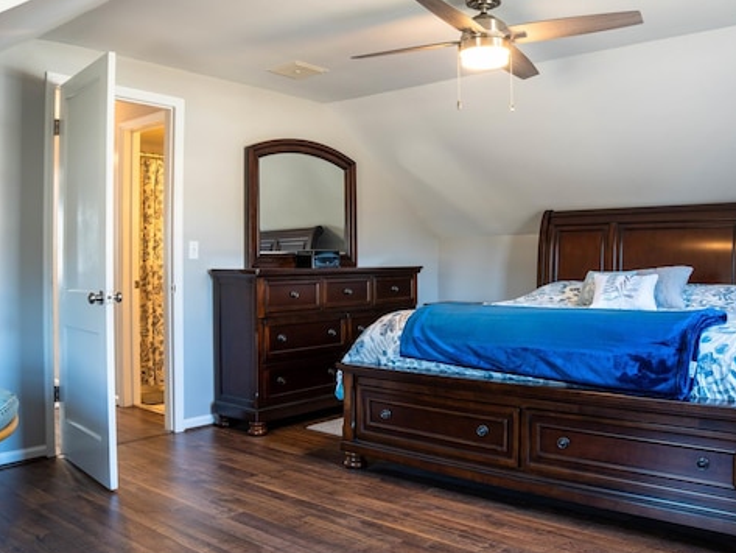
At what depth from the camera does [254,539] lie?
266 centimetres

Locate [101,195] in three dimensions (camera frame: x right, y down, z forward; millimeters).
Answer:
(-1242, -379, 3160)

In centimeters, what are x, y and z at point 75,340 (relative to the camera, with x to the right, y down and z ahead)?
(-153, 33, 355)

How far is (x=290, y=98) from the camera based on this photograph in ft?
16.7

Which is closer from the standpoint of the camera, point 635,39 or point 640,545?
point 640,545

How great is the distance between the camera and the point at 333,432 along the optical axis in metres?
4.32

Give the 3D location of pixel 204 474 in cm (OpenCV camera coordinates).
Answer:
(-84, 101, 350)

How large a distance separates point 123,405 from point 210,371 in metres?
1.06

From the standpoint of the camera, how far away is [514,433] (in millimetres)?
2993

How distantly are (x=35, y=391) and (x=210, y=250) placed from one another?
1393 mm

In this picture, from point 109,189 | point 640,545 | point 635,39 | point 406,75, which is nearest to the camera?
point 640,545

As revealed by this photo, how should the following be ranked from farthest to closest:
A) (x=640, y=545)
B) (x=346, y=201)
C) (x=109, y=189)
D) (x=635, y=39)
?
(x=346, y=201) > (x=635, y=39) > (x=109, y=189) > (x=640, y=545)

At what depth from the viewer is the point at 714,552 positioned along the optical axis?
8.23ft

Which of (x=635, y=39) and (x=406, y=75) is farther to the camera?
(x=406, y=75)

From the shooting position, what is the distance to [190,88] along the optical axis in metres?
4.45

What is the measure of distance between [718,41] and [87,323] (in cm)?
364

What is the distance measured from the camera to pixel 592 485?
277cm

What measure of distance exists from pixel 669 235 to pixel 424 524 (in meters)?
3.08

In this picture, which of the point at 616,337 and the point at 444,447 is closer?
the point at 616,337

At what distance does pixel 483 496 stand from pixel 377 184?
128 inches

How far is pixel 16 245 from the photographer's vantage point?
3.67 meters

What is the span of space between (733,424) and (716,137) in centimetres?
244

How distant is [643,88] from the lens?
408 cm
